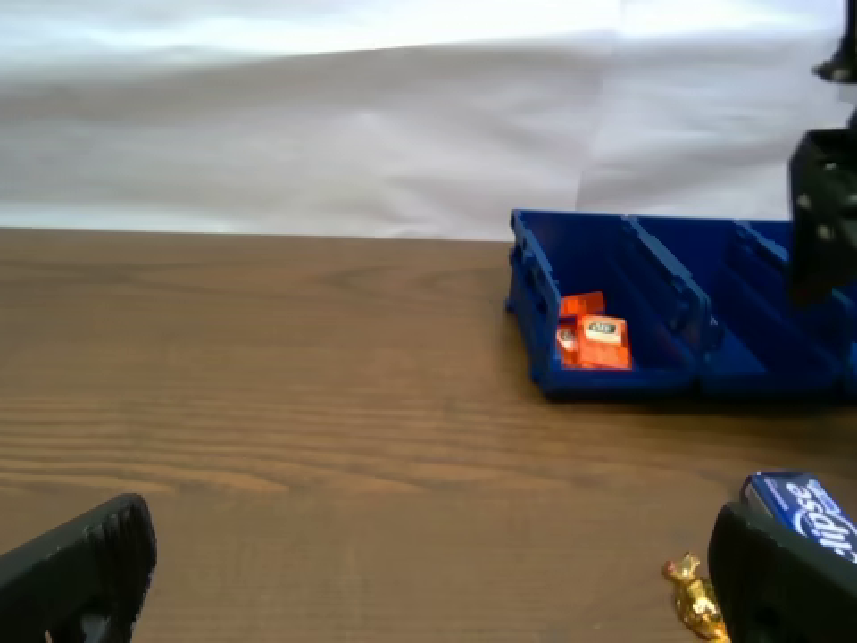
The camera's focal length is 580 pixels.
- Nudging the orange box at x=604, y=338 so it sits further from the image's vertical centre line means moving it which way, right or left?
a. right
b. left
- a
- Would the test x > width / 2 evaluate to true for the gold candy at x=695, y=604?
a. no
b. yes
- b
